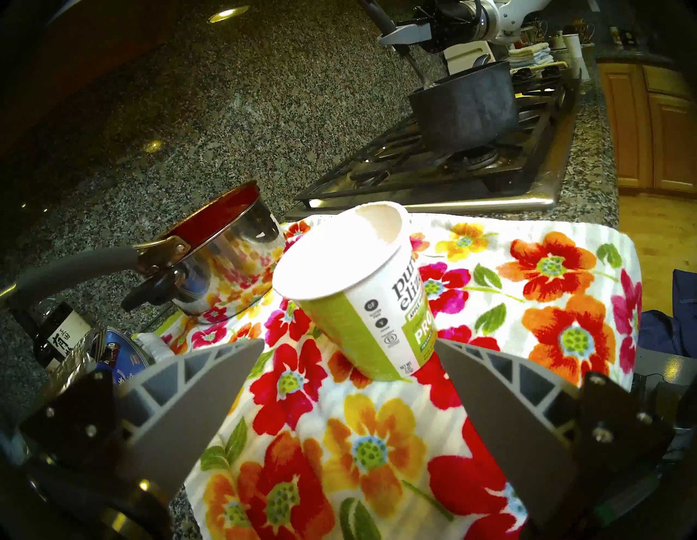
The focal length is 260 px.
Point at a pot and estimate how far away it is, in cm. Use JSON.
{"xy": [465, 109], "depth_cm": 29.8}
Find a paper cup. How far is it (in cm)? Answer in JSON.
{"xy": [351, 279], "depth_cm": 11.9}
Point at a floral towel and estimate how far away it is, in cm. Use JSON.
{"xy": [490, 301], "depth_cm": 18.4}
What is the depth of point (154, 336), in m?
0.364
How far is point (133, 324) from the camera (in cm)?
46.9
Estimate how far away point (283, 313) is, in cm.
29.5
